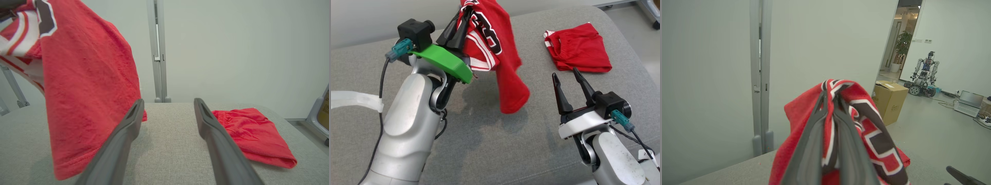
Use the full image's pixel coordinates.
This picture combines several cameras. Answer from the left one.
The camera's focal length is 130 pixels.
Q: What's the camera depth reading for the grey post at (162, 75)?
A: Approximately 67.7 cm.
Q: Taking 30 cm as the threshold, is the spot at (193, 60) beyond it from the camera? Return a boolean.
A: true
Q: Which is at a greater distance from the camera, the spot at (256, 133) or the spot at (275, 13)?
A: The spot at (275, 13), it's more distant.
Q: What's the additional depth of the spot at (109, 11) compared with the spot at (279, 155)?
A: Around 34.4 cm, I think.
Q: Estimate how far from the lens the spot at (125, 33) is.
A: Estimated at 59.0 cm.
